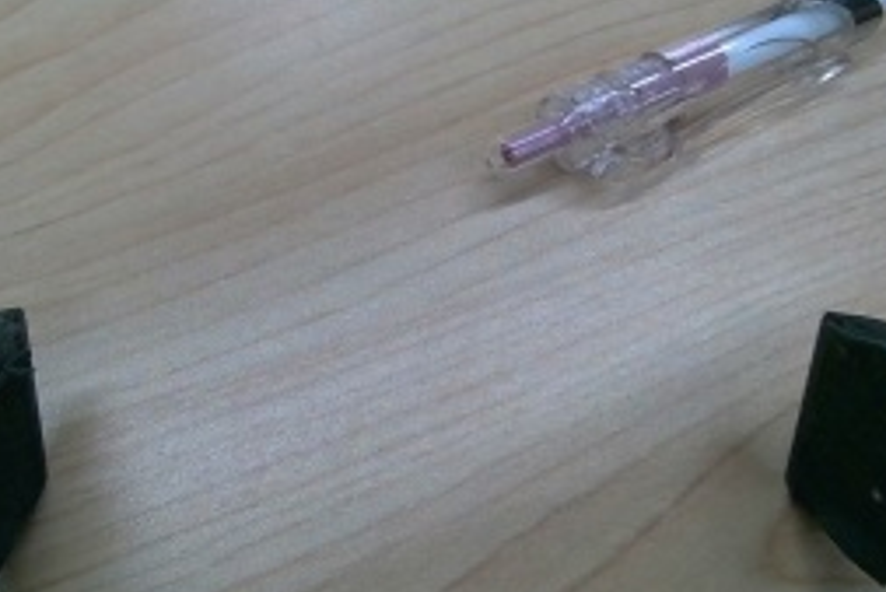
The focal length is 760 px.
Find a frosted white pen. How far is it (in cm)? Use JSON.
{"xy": [611, 124], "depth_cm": 10.7}
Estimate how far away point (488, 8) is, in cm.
12.8
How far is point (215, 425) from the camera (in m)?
0.10
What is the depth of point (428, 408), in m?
0.10
